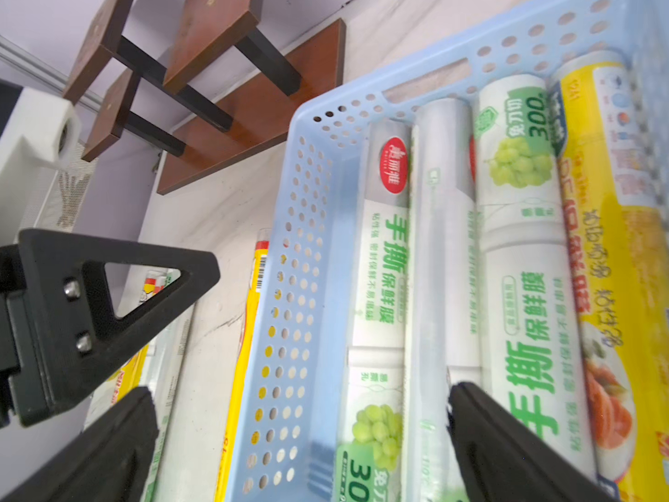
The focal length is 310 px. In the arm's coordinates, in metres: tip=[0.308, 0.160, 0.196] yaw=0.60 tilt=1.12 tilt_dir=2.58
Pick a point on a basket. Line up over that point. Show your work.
Basket: pixel (615, 11)
Going straight down, the gripper lands at: (446, 406)
Offset right in the image ≈ 0.147 m
Offset up in the image ≈ 0.189 m
Image right, in the arm's axes = (cos(yaw), sin(yaw)) = (cos(0.60), sin(0.60)) = (0.825, 0.565)
Image up, in the arm's axes = (-sin(yaw), cos(yaw)) = (-0.565, 0.825)
Move = offset right * image right + offset up * image up = 0.147 * (0.825, 0.565) + 0.189 * (-0.565, 0.825) = (0.014, 0.239) m
Goal = tip + move = (0.308, 0.160) + (0.014, 0.239) = (0.322, 0.399) m
Length of the move = sqrt(0.014^2 + 0.239^2) = 0.239 m
Lined up before moving (within 0.02 m)? 0.239 >= 0.02, so no
